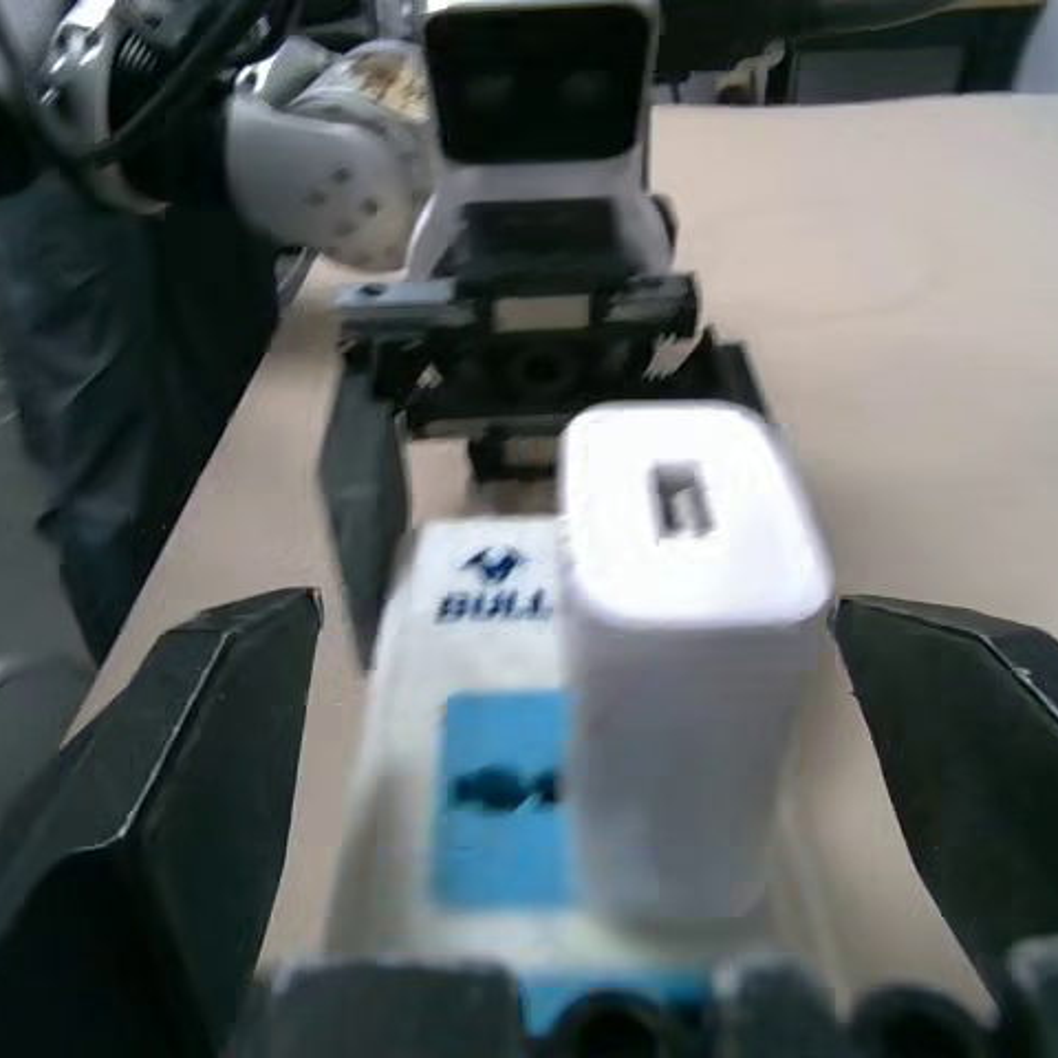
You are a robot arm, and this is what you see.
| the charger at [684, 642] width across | 2.4 cm |
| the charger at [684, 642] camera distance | 7.9 cm |
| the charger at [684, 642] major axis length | 5.9 cm |
